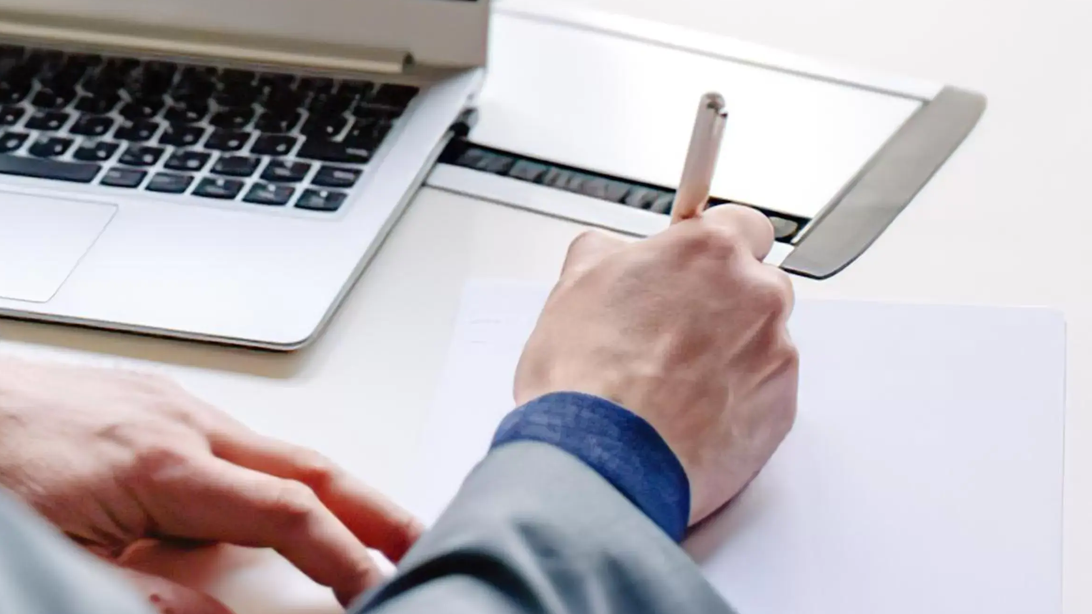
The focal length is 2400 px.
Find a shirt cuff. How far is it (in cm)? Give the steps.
Position in the image: (608, 451)
Edge pixels: (527, 403), (689, 500)
Span in the image = sqrt((689 - 527)^2 + (500 - 403)^2) = 189 px
Actual span: about 6.3 cm
Depth = focal length * actual span / span in the image = 2400 * 6.3 / 189 = 80.0 cm
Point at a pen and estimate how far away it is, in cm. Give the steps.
Position in the image: (700, 159)
Edge pixels: (678, 222), (717, 95)
Span in the image = sqrt((717 - 678)^2 + (222 - 95)^2) = 133 px
Actual span: about 4.9 cm
Depth = focal length * actual span / span in the image = 2400 * 4.9 / 133 = 88.4 cm
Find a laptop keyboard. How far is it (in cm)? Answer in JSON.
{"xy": [68, 115], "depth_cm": 105.1}
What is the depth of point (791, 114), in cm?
105.2
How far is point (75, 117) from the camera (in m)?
1.05
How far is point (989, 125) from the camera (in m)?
1.06
